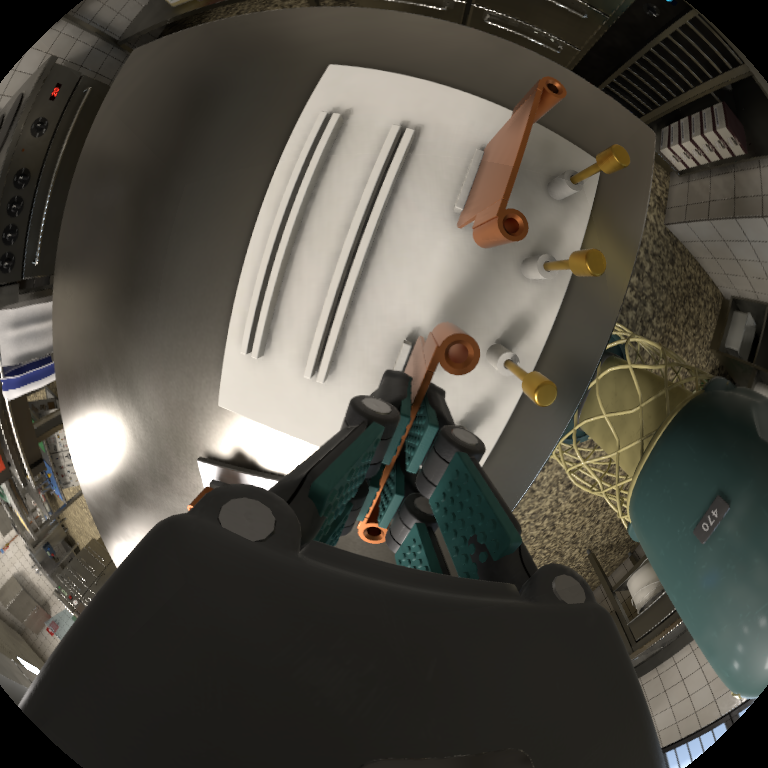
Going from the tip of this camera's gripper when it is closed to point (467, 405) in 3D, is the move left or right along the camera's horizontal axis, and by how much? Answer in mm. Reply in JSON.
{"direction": "right", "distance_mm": 59}

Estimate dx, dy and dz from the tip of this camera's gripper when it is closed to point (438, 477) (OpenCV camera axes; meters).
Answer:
(0.011, 0.004, -0.042)

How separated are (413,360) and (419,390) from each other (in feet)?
0.186

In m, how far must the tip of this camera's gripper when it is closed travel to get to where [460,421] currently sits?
0.113

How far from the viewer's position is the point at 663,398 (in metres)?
0.517

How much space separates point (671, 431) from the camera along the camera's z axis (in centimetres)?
30.6

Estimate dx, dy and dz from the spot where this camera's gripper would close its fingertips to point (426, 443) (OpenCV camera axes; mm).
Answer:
(9, -5, -33)

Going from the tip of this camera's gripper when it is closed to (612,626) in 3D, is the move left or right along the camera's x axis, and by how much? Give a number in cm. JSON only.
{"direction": "right", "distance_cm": 3.4}

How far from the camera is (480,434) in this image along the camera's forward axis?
22.7 cm

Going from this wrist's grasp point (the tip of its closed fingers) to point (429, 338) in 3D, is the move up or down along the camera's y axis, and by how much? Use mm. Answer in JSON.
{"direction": "up", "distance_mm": 44}

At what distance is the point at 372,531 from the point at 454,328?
0.337 ft

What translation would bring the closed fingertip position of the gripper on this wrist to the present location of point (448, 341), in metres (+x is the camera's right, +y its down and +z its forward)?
(0.017, -0.039, -0.029)

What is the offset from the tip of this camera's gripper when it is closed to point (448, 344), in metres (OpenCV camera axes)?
(0.017, -0.038, -0.029)

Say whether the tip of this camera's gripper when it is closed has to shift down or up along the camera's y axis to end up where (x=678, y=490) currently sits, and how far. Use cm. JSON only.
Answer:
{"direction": "down", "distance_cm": 12.7}

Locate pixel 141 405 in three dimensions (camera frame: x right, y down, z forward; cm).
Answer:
(-28.0, 2.5, 25.9)

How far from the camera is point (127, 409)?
263 mm

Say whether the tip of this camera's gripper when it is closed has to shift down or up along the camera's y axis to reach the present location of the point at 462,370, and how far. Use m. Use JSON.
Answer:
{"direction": "up", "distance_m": 0.029}

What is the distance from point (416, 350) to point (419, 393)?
62mm

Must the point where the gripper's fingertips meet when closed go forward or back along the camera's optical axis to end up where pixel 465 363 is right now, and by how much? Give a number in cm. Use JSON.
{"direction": "back", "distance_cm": 2.6}

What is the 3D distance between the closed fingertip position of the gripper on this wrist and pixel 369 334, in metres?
0.102
